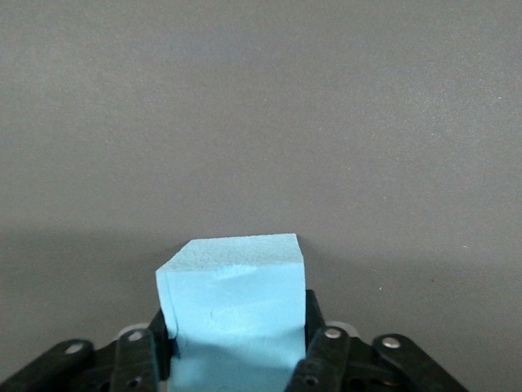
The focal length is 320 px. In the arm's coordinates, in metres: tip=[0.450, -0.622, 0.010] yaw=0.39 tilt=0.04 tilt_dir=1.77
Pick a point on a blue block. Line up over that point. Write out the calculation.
Blue block: pixel (232, 298)
Spot straight below the gripper: (243, 319)
Gap right in the image ~ -0.001 m
Gap up in the image ~ 0.025 m
Image right, in the arm's axes = (cos(yaw), sin(yaw)) = (cos(0.39), sin(0.39)) = (0.925, 0.380)
Image up, in the arm's axes = (-sin(yaw), cos(yaw)) = (-0.380, 0.925)
Move = gap right * image right + gap up * image up = -0.001 * (0.925, 0.380) + 0.025 * (-0.380, 0.925) = (-0.010, 0.023) m
New position = tip + move = (0.450, -0.622) + (-0.010, 0.023) = (0.440, -0.599) m
Length of the move = sqrt((-0.010)**2 + 0.023**2) = 0.025 m
Lined up before the move (within 0.02 m)? 0.025 >= 0.02, so no
